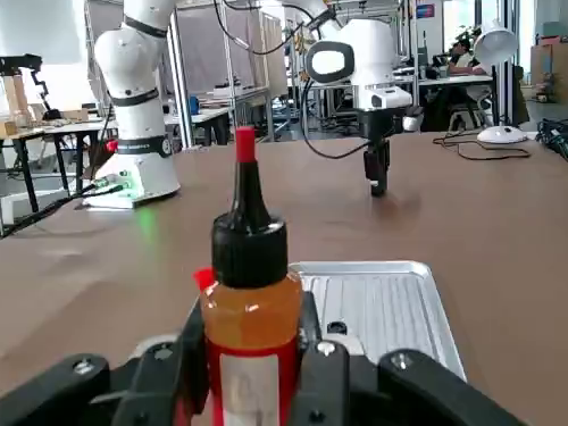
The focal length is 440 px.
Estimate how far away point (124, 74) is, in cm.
94.2
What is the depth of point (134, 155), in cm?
101.2
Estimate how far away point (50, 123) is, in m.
3.278
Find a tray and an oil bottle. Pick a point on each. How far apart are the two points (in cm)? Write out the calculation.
Tray: at (389, 303), depth ≈ 51.8 cm
Oil bottle: at (250, 307), depth ≈ 11.4 cm
Offset across the image ≈ 19.1 cm
Depth offset = 51.8 - 11.4 = 40.4 cm
Distance = √(offset across the image² + depth offset²) = √(19.1² + 40.4²) = 44.7 cm
